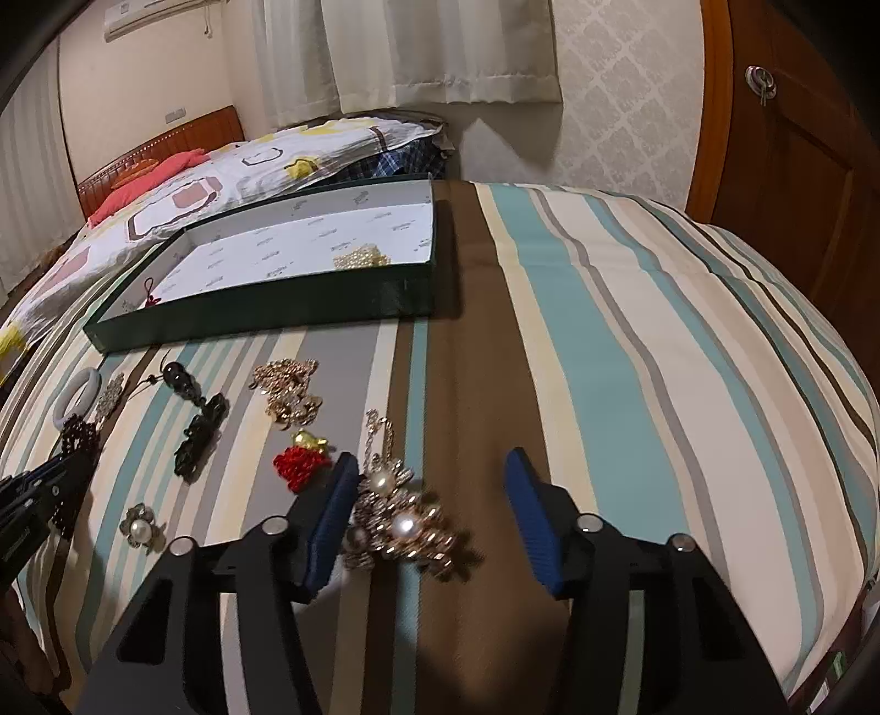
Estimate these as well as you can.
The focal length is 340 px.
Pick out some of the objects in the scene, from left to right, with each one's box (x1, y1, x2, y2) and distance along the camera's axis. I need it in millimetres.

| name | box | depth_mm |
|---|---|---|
| red string pendant | [273, 446, 331, 493] | 120 |
| silver pearl brooch | [343, 410, 457, 577] | 101 |

